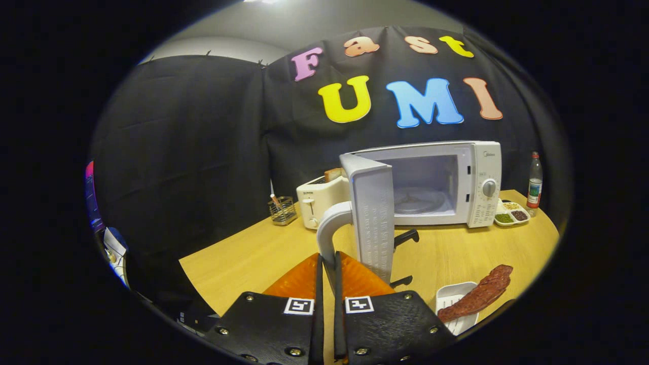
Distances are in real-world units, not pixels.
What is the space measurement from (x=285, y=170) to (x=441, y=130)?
0.924m

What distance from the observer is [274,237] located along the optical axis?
513 mm

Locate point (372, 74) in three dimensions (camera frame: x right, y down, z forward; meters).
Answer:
(0.234, -0.711, 0.665)

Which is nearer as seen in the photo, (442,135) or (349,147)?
(442,135)

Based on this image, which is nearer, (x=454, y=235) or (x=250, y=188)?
(x=454, y=235)

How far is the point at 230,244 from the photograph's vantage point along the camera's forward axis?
51.4 cm

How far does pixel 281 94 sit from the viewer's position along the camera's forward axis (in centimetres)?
92.3

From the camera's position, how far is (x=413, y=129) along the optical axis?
2.161 feet

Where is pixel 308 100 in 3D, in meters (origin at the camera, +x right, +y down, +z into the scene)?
(-0.127, -0.614, 0.866)

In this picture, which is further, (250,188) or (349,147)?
(250,188)

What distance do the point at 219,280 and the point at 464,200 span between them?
24.51 inches

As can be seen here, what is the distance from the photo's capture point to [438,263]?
227 millimetres

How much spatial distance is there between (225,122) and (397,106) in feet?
3.166

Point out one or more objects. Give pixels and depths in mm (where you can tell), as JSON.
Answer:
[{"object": "wooden table", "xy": [253, 253], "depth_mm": 421}, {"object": "small tray", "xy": [454, 304]}]

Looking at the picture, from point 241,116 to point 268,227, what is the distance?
81.6 cm

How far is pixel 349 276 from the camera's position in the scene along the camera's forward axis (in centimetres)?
9.7

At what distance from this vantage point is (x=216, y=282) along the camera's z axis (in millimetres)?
278

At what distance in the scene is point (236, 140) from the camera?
2.809ft
